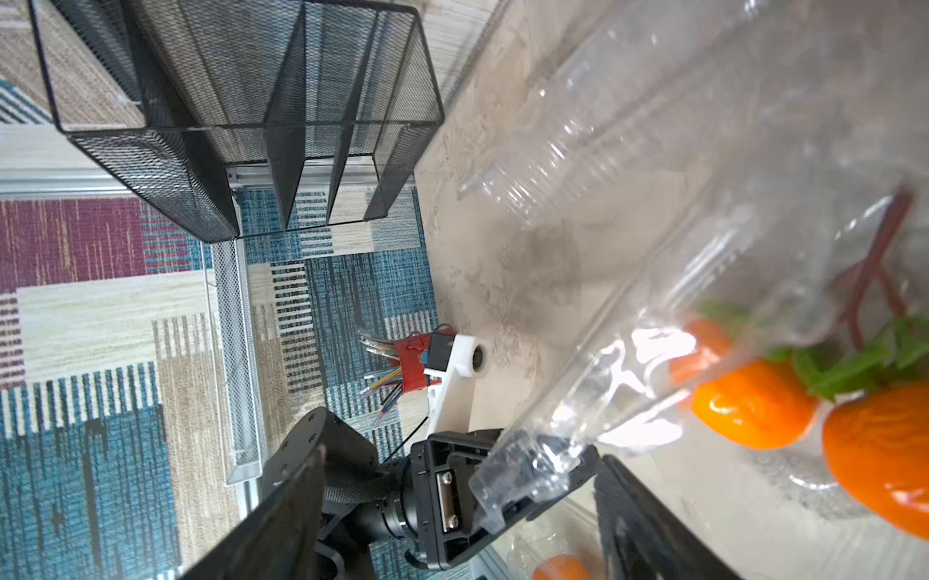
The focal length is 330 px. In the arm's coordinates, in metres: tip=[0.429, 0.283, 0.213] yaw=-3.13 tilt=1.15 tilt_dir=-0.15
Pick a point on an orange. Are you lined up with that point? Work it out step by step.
Orange: pixel (756, 405)
Spot straight below the gripper: (738, 365)
Offset right in the image ≈ 0.011 m
Offset up in the image ≈ -0.012 m
Image right, in the arm's axes = (cos(yaw), sin(yaw)) = (cos(-3.13), sin(-3.13)) = (-1.000, -0.012)
Image up, in the arm's axes = (-sin(yaw), cos(yaw)) = (0.012, -1.000)
Move = offset right × image right + offset up × image up = 0.011 × (-1.000, -0.012) + (-0.012) × (0.012, -1.000) = (-0.011, 0.012) m
Goal = tip + move = (0.429, 0.283) + (-0.011, 0.012) = (0.418, 0.295) m
Distance to move = √((-0.011)² + 0.012²) = 0.016 m
Lined up (within 0.02 m)? 0.016 < 0.02, so yes
